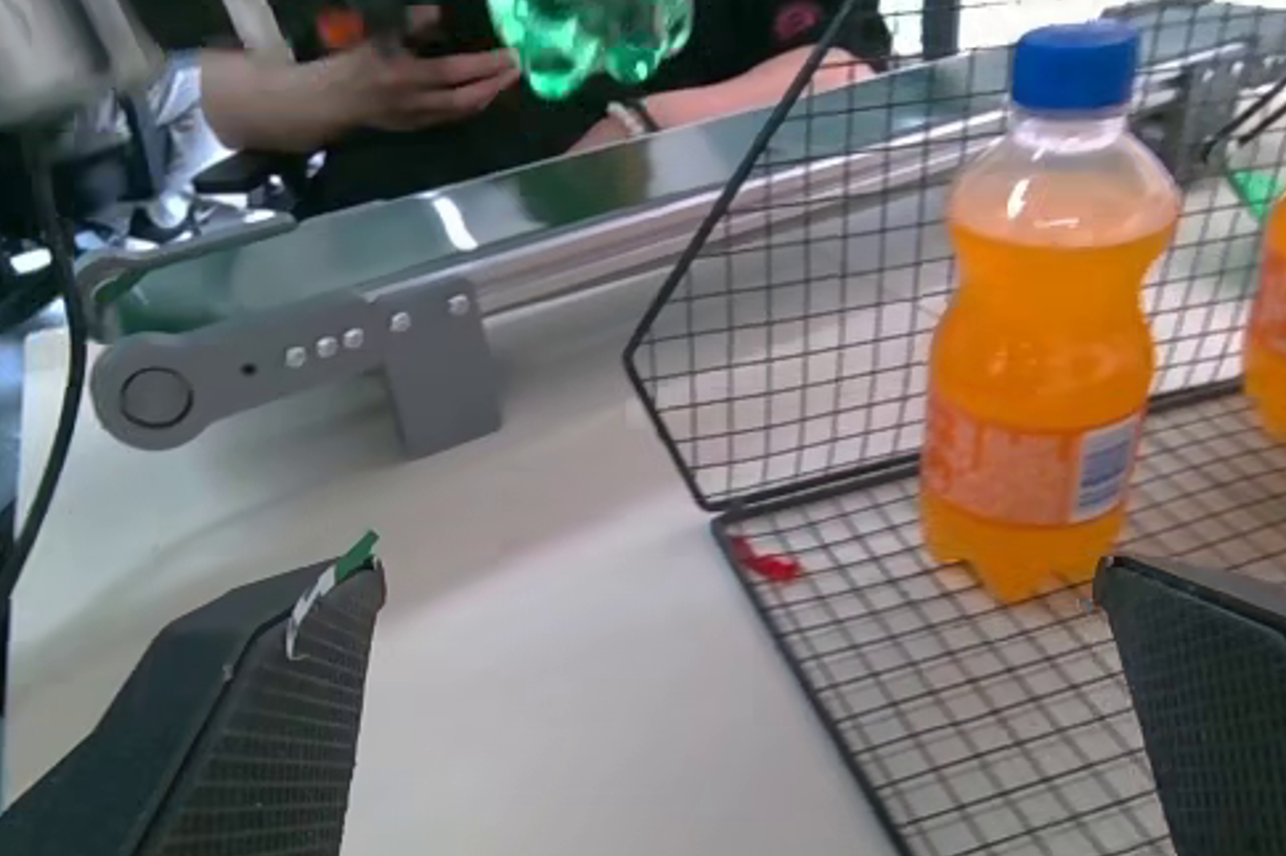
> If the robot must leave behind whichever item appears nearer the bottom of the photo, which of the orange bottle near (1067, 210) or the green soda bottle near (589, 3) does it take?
The green soda bottle
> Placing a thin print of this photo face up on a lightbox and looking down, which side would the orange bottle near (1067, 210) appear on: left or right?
Right
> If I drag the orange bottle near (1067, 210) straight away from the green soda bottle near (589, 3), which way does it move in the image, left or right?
Right
